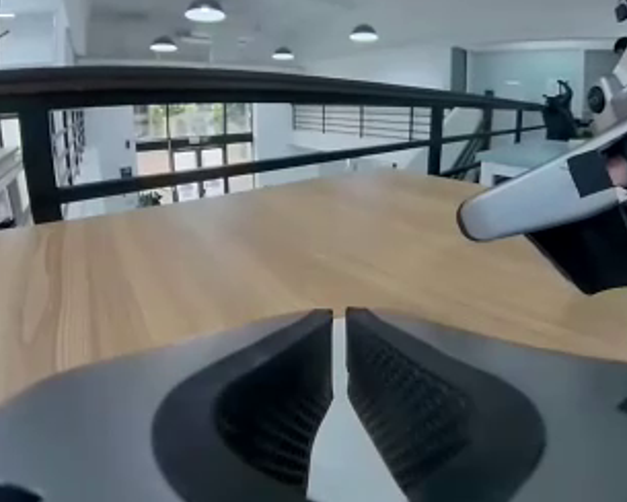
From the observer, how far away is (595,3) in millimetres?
2683

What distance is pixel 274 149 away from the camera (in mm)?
8486

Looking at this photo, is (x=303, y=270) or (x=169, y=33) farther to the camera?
(x=169, y=33)

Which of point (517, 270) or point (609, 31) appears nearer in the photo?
point (517, 270)

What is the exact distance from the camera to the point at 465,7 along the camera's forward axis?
4125 mm

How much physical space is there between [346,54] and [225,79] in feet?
23.838

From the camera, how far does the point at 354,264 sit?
380mm

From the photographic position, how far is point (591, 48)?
12.136 feet

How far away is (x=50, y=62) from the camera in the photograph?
3067 millimetres

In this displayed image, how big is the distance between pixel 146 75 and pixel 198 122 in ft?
27.011

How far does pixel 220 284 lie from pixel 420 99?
1151 millimetres

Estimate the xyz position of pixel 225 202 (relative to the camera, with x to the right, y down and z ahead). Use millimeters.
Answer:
(-172, -88, 595)

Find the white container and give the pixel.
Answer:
(354,470)

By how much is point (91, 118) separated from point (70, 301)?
8.038 m

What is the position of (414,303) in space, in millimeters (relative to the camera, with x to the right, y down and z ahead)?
(97, 54, 306)

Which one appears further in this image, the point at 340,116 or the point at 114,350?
the point at 340,116

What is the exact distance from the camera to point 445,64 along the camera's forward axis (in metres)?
5.046

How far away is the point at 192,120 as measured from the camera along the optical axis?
296.86 inches
